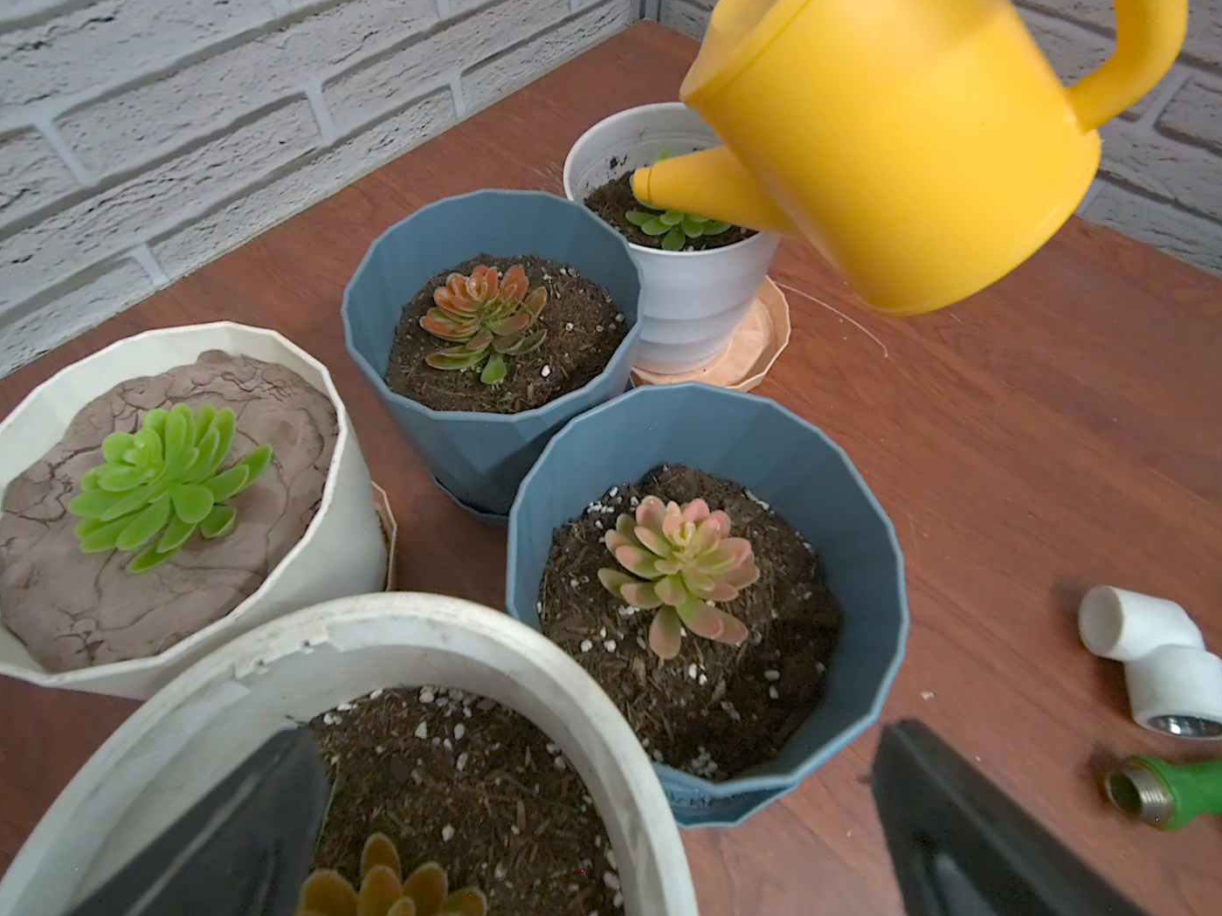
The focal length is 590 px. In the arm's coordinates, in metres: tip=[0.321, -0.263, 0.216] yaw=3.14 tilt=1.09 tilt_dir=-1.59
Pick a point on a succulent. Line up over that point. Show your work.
Succulent: pixel (153, 491)
Going straight down, the gripper lands at: (592, 796)
Gap right in the image ≈ -0.161 m
Gap up in the image ≈ 0.089 m
Image right, in the arm's axes = (cos(yaw), sin(yaw)) = (cos(3.14), sin(3.14)) = (-1.000, 0.002)
Image up, in the arm's axes = (-sin(yaw), cos(yaw)) = (-0.002, -1.000)
Move = gap right × image right + gap up × image up = -0.161 × (-1.000, 0.002) + 0.089 × (-0.002, -1.000) = (0.161, -0.089) m
Goal = tip + move = (0.321, -0.263) + (0.161, -0.089) = (0.482, -0.352) m
Distance to move = √(0.161² + (-0.089)²) = 0.184 m
Lined up before moving (within 0.02 m)? 0.184 ≥ 0.02, so no
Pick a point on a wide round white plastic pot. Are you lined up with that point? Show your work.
Wide round white plastic pot: pixel (350, 647)
Going straight down, the gripper lands at: (592, 796)
Gap right in the image ≈ -0.073 m
Gap up in the image ≈ 0.035 m
Image right, in the arm's axes = (cos(yaw), sin(yaw)) = (cos(3.14), sin(3.14)) = (-1.000, 0.002)
Image up, in the arm's axes = (-sin(yaw), cos(yaw)) = (-0.002, -1.000)
Move = gap right × image right + gap up × image up = -0.073 × (-1.000, 0.002) + 0.035 × (-0.002, -1.000) = (0.073, -0.035) m
Goal = tip + move = (0.321, -0.263) + (0.073, -0.035) = (0.394, -0.298) m
Distance to move = √(0.073² + (-0.035)²) = 0.081 m
Lined up (within 0.02 m)? 0.081 ≥ 0.02, so no
